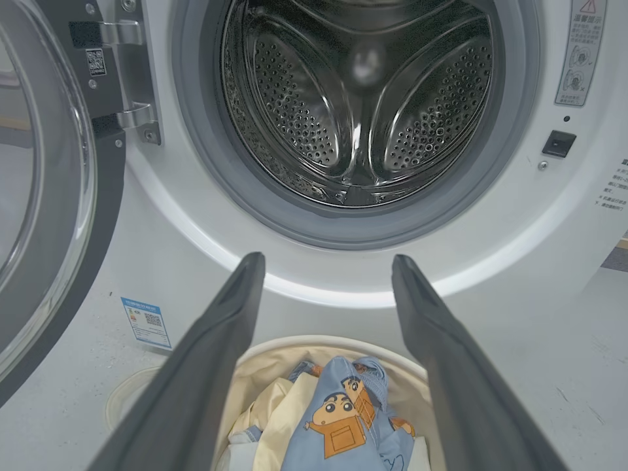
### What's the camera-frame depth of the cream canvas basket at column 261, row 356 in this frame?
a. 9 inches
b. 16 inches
b.

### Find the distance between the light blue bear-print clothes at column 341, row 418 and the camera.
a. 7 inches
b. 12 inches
b.

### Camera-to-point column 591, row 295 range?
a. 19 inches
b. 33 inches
b.

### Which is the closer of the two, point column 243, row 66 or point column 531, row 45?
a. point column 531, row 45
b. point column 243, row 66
a.

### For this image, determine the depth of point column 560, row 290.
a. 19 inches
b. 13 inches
b.

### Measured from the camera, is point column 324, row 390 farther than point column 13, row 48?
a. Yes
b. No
a.

